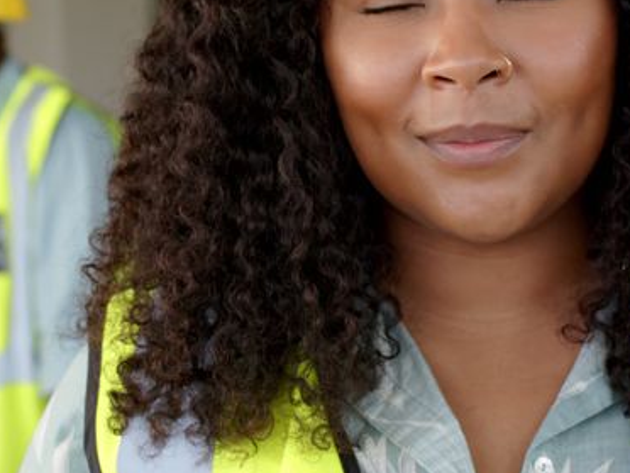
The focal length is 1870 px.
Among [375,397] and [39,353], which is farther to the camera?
[39,353]

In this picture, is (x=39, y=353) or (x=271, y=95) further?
(x=39, y=353)

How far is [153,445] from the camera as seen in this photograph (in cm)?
125

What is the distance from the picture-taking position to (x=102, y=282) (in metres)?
1.37

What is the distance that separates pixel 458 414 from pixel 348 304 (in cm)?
11

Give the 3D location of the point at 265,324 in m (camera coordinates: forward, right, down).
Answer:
(1.28, -0.03, 0.06)

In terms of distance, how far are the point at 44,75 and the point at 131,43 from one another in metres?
2.59

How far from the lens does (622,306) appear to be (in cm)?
130

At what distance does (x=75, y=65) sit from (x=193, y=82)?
6.53 m

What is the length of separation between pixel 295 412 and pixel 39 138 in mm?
2632

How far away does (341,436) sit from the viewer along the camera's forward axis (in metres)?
1.25

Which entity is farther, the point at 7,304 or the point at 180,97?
the point at 7,304

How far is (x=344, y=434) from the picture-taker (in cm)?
125

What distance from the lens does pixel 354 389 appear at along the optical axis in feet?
4.13

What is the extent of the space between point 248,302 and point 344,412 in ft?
0.33

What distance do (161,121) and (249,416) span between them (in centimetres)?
23

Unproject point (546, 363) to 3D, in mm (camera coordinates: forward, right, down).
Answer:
(1306, 159, 87)

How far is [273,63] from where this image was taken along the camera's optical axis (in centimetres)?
130

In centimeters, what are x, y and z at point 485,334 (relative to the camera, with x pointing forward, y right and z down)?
(131, 12, 7)

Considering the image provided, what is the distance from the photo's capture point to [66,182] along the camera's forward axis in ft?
12.4

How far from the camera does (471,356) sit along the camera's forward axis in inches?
51.6
